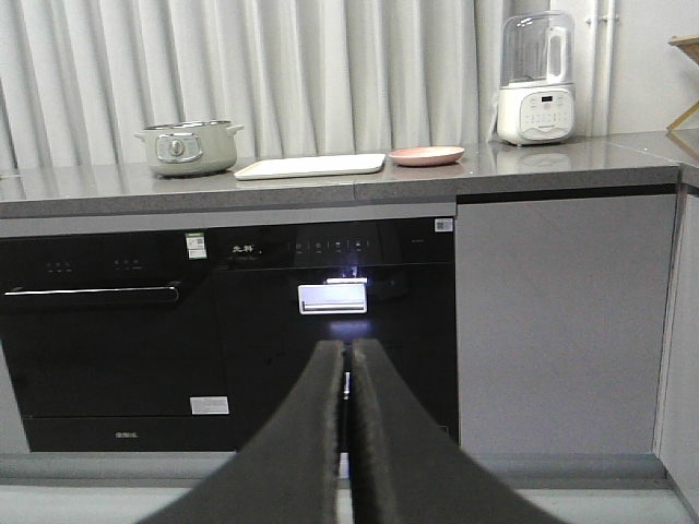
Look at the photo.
Question: Does the spot at (394, 183) appear deeper in the image than the spot at (423, 95)?
Answer: no

Question: When you look at this picture and think about how far things are from the camera, which would you say is nearer, the spot at (364, 20) or the spot at (71, 300)?
Answer: the spot at (71, 300)

Question: What's the range from the camera to the spot at (592, 132)? Round it.
Answer: ~1.7 m

Question: Pick the nearer of the spot at (328, 438) and the spot at (167, 406).
Answer: the spot at (328, 438)

Question: how far the spot at (423, 95) from the spot at (592, 132)
Round it.
Answer: ~0.6 m

Question: What's the 3D distance the spot at (328, 438) to the spot at (167, 406)? Round it.
Answer: ~1.5 m

